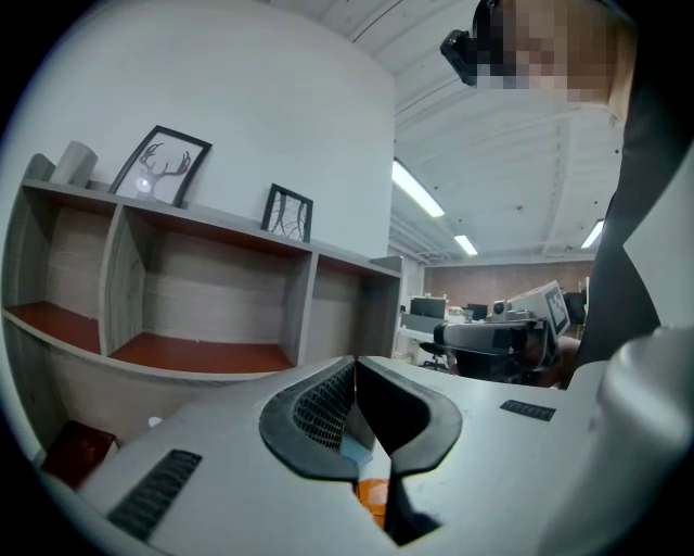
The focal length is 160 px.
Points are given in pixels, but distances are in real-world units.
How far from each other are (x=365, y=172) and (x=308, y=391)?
2.133 feet

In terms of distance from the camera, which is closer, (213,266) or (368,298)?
(213,266)

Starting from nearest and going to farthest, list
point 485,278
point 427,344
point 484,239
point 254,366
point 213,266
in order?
point 254,366, point 213,266, point 427,344, point 484,239, point 485,278

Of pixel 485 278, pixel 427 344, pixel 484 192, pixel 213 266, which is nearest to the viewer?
pixel 213 266

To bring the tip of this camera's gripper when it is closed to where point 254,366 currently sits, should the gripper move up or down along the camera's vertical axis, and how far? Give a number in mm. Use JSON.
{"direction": "down", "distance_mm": 91}

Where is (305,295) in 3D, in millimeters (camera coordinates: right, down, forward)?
(-76, 31, 266)

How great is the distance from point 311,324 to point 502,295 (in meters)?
5.096

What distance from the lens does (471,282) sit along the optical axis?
13.226 ft

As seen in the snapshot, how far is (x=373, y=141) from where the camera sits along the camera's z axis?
573 mm

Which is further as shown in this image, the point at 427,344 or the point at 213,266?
the point at 427,344

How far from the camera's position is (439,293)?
15.027ft

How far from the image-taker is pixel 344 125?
47.8 cm

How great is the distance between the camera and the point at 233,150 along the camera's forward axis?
0.275m

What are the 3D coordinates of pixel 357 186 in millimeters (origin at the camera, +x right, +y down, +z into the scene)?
(21, -308, 511)

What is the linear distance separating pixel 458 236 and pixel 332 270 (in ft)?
10.734

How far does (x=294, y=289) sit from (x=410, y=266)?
474.1 centimetres

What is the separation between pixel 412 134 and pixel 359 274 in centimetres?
185.2

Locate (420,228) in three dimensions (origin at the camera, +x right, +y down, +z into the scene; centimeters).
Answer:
(154.3, -109.5, 342.2)

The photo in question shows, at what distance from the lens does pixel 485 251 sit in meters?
3.787

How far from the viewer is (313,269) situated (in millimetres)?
272

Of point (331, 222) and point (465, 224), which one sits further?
point (465, 224)

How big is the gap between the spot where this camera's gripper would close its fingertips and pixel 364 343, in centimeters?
40.2

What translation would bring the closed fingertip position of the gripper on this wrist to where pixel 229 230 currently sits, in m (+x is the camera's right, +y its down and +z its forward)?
(-0.180, -0.120, 0.087)

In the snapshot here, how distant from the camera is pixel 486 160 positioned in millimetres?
1356

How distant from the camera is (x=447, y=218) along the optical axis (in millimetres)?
2868

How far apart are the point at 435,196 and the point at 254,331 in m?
2.901

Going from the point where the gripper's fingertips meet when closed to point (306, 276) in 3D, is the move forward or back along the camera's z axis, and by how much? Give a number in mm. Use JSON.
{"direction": "forward", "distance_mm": 165}
